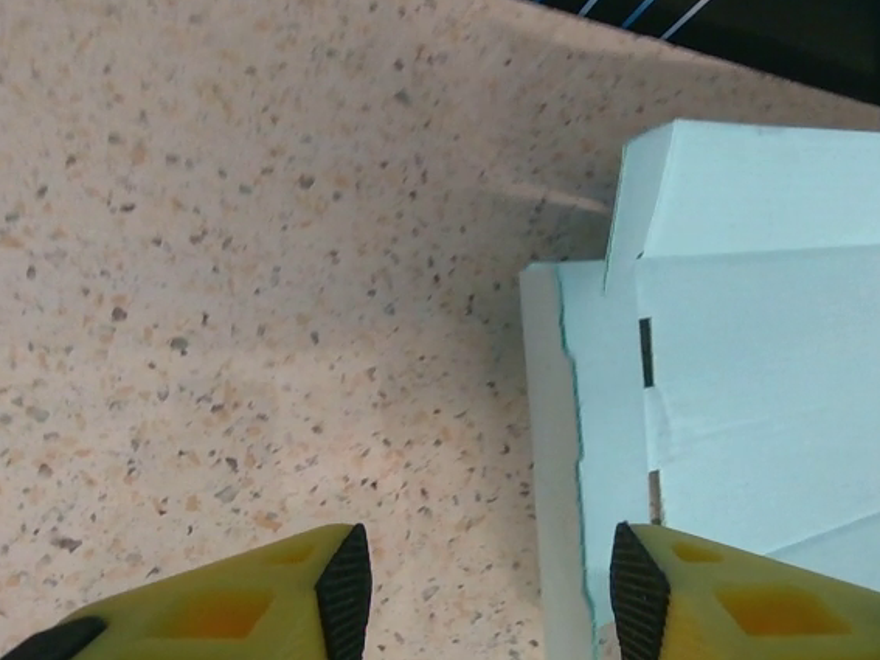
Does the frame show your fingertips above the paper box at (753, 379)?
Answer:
no
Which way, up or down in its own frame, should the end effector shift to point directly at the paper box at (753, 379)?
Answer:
down
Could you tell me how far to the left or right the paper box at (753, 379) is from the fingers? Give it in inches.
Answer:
3.4 right
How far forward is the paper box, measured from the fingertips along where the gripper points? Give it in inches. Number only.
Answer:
4.0
